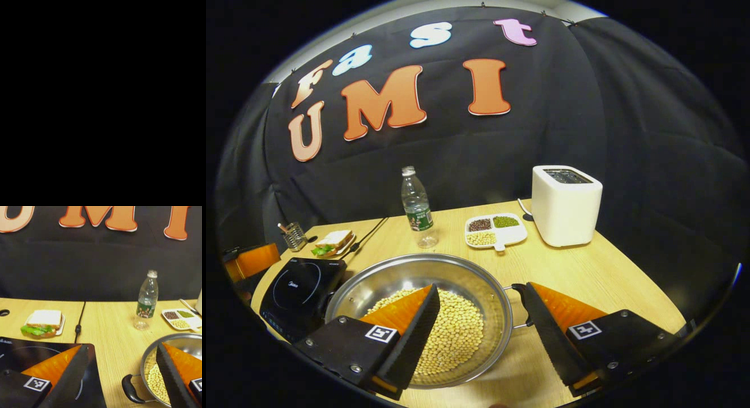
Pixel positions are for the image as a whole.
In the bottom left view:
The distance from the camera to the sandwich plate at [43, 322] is 42.8 cm.
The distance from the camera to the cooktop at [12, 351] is 29.0 cm.
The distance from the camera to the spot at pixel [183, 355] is 11.4 cm.
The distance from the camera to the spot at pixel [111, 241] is 59.2 cm.
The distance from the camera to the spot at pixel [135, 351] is 39.6 cm.
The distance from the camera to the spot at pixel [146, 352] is 29.8 cm.
